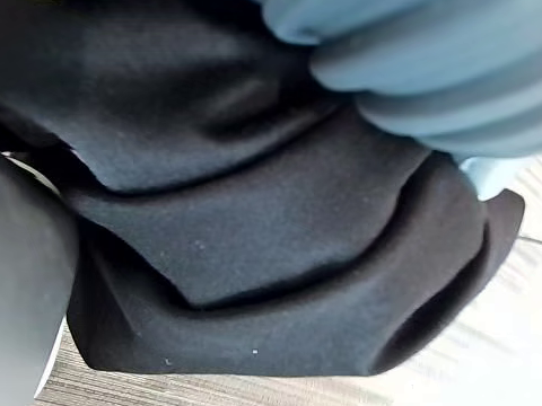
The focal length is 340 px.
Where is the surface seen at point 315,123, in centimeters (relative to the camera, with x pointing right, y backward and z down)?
(0.9, -7.4, -1.7)

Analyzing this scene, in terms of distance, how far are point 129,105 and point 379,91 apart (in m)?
0.049

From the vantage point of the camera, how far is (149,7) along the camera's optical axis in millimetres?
63

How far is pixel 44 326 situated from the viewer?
0.240 ft

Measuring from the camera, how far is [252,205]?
71 mm

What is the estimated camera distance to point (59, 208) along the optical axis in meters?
0.082

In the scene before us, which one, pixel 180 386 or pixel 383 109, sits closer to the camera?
pixel 383 109

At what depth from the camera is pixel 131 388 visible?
1.729 ft

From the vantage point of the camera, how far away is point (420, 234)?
0.082m

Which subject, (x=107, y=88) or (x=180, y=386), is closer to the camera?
(x=107, y=88)

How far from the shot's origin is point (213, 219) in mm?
71

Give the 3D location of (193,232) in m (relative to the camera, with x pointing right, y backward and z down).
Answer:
(-0.017, -0.072, 0.006)

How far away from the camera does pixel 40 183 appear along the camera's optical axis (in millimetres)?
81

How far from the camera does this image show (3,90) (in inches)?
2.61

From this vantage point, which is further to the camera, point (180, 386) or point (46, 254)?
point (180, 386)

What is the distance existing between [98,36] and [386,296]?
8.1cm

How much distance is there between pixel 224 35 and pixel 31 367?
0.085 m

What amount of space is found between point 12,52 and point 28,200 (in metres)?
0.031

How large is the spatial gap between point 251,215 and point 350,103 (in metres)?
0.032

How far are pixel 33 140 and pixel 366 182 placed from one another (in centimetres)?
7.4

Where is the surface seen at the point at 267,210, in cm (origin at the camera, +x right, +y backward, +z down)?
(-0.1, -7.2, 0.2)
